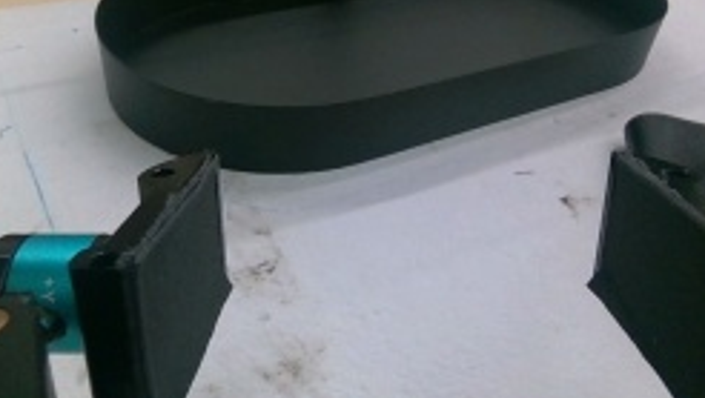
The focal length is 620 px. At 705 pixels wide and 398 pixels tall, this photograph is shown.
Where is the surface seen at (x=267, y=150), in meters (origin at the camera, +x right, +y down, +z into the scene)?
(-0.032, -0.018, 0.234)

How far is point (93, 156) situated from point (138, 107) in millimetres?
26

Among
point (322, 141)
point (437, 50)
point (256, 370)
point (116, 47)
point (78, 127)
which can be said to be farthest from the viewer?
point (437, 50)

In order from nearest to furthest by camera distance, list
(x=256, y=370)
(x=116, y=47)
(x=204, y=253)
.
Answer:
(x=204, y=253)
(x=256, y=370)
(x=116, y=47)

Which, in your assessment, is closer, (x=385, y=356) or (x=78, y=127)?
(x=385, y=356)

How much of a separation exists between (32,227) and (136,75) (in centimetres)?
6.7

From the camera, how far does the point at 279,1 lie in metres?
0.355

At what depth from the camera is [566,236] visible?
22.8 cm

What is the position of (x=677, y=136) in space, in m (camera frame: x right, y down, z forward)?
(0.147, -0.029, 0.279)

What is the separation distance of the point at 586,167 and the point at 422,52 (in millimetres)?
110

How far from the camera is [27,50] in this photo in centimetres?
30.3

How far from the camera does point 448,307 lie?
0.646ft

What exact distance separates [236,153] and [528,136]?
0.131 metres

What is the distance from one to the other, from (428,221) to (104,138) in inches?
5.29

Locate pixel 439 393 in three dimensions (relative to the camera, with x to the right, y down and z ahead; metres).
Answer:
(0.024, 0.054, 0.173)

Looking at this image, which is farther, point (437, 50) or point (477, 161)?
point (437, 50)

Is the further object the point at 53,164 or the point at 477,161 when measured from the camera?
the point at 477,161

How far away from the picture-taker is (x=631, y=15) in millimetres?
360

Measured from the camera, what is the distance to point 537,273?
0.212 m

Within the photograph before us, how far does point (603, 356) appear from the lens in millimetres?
187

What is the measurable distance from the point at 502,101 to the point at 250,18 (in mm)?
150

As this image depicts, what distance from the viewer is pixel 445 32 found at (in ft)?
1.138

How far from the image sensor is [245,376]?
172 mm
